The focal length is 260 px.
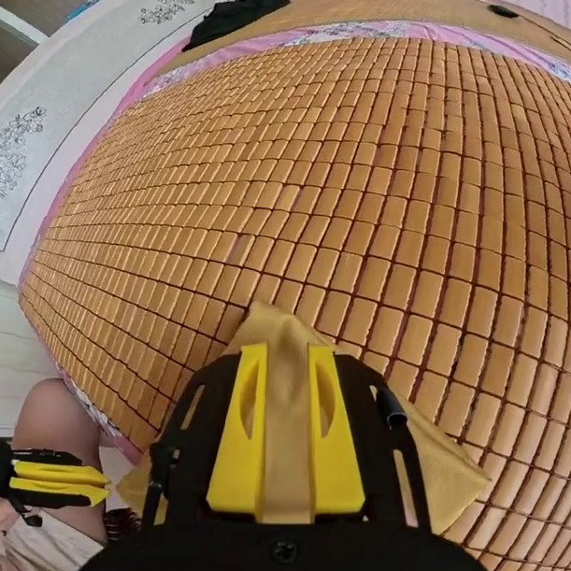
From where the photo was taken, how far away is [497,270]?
198mm

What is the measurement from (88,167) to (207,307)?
0.895 meters

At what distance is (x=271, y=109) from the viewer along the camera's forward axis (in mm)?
413

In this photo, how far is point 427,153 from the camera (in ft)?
0.904

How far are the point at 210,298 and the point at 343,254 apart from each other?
0.505ft

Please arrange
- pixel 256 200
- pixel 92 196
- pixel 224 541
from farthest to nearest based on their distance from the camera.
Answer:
pixel 92 196
pixel 256 200
pixel 224 541

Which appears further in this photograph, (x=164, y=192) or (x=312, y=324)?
(x=164, y=192)

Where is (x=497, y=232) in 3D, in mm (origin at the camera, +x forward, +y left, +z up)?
(212, -207, 64)

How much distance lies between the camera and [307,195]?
1.007 ft

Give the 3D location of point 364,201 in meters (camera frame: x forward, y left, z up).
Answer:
(0.278, -0.084, 0.094)

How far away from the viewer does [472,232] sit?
22.2 cm

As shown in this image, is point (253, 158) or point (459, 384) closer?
point (459, 384)

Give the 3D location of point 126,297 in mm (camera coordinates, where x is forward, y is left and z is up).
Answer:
(359, 240, -9)

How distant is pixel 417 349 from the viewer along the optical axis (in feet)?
0.654

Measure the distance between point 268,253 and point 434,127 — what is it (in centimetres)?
27.5

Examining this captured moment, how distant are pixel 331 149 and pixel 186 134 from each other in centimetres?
33.4

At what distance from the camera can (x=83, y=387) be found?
33.3 cm

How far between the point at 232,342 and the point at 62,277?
1.844 feet

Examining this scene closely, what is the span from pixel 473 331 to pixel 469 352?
0.062 ft

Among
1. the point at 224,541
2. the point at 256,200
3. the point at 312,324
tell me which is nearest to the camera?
the point at 224,541

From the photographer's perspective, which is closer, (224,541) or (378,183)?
(224,541)

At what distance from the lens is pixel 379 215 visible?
0.267m

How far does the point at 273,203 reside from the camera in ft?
1.055
